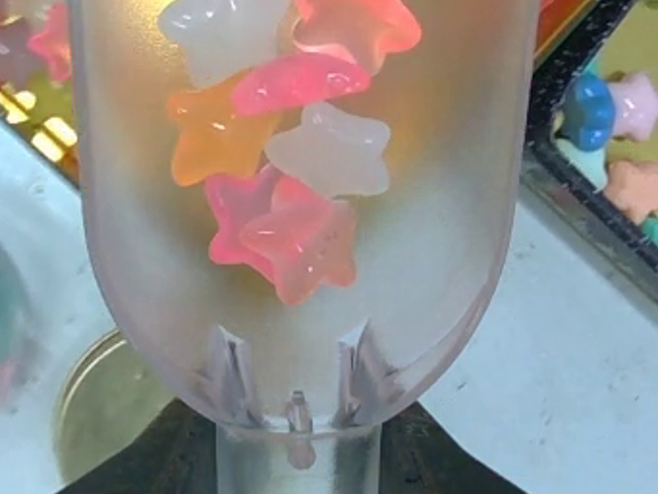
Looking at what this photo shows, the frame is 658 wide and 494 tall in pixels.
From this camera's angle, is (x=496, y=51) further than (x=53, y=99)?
No

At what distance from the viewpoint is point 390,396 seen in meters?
0.115

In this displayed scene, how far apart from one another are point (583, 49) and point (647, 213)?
7.4 centimetres

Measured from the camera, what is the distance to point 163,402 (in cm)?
27.5

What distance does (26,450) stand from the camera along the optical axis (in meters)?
0.278

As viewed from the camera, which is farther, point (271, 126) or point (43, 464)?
point (43, 464)

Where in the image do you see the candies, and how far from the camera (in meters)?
(334,151), 0.105 meters

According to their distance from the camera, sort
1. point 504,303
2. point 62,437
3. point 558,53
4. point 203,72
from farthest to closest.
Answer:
point 504,303
point 62,437
point 558,53
point 203,72

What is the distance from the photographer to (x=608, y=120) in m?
0.273

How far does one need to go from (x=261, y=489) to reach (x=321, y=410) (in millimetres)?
15

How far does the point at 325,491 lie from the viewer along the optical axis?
0.383 feet

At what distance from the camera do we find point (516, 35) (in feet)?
0.356

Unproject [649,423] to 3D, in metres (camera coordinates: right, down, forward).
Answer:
(0.124, 0.068, 0.322)

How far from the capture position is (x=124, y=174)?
107 millimetres

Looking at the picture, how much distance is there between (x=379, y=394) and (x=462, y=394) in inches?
7.80

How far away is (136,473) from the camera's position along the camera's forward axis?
0.316ft

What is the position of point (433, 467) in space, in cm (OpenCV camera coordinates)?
(1.2, 2.6, 9.9)

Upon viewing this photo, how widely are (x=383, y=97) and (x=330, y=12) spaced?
12 mm

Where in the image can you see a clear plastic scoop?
(311, 334)
